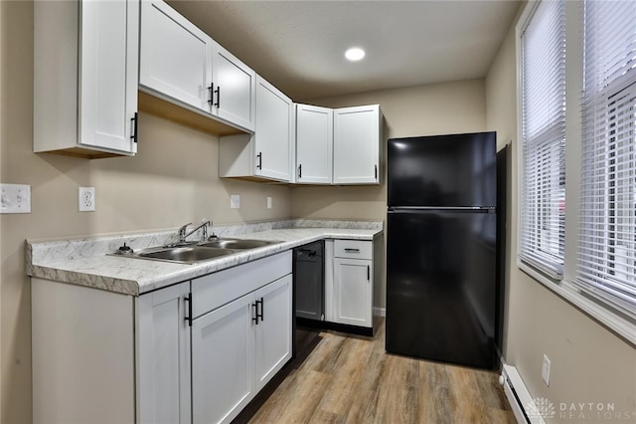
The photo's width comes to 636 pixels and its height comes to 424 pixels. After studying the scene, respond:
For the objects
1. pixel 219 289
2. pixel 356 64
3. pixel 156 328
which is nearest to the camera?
pixel 156 328

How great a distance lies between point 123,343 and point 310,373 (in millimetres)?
1383

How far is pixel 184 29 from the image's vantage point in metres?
1.60

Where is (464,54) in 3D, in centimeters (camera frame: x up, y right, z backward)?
(129, 120, -243)

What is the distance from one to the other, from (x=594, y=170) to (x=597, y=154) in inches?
2.2

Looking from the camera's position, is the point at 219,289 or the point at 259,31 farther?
the point at 259,31

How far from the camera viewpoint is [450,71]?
2.73 meters

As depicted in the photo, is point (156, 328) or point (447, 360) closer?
point (156, 328)

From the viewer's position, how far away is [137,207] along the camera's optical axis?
5.50ft

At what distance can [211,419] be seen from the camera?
132cm

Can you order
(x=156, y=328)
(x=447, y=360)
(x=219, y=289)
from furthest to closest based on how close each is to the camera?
(x=447, y=360), (x=219, y=289), (x=156, y=328)

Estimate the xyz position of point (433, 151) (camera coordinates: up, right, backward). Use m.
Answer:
(0.45, 0.86, -2.20)

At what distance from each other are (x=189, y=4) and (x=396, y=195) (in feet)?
6.13

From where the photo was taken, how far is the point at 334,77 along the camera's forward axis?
2865 millimetres

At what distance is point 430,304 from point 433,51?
1988mm

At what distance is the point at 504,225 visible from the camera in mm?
2188

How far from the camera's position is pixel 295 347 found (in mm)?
2084

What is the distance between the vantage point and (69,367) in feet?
3.74

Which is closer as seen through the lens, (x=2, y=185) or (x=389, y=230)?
(x=2, y=185)

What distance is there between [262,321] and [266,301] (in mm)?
116

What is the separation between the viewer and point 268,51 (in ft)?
7.86

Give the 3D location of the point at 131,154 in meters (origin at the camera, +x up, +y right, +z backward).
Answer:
(0.26, -0.83, -1.33)

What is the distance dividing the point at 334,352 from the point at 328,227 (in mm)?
1396
